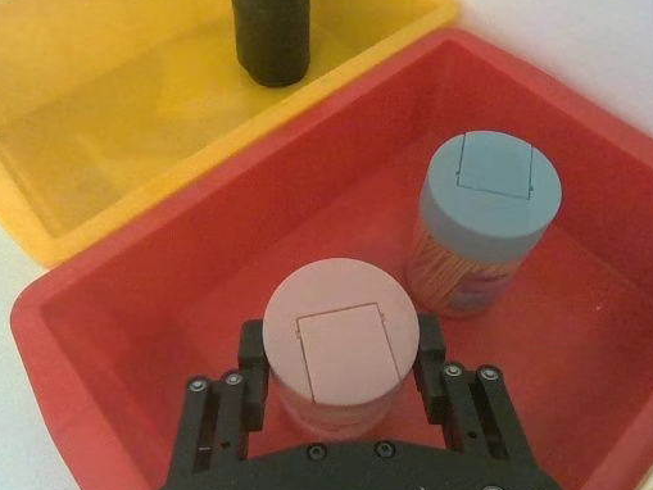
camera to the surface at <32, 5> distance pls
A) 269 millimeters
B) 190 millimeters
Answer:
A
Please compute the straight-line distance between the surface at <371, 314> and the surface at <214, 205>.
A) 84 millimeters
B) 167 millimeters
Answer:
A
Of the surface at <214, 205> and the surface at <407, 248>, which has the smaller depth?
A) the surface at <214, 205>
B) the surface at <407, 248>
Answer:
A
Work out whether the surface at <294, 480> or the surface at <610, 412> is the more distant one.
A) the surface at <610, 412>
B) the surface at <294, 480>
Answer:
A
